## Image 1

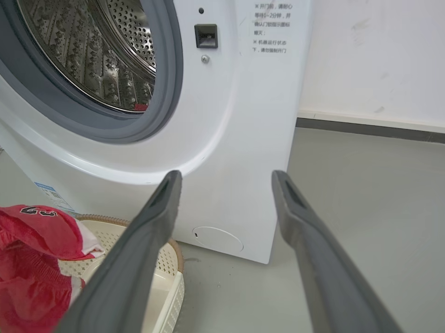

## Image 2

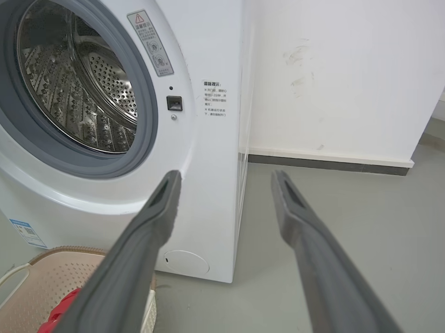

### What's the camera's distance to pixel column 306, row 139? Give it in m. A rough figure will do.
0.95

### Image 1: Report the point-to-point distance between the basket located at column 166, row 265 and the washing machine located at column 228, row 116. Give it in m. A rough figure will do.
0.36

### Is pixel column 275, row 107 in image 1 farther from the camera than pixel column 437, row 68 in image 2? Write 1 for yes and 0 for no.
0

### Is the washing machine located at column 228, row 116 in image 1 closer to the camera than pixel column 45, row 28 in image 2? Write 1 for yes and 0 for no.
1

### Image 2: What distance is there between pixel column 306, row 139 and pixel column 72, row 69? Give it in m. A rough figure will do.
0.86

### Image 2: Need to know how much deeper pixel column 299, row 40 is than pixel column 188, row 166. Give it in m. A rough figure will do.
0.37

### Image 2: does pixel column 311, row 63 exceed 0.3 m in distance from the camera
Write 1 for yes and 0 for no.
1

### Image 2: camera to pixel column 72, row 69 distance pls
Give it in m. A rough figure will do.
0.66

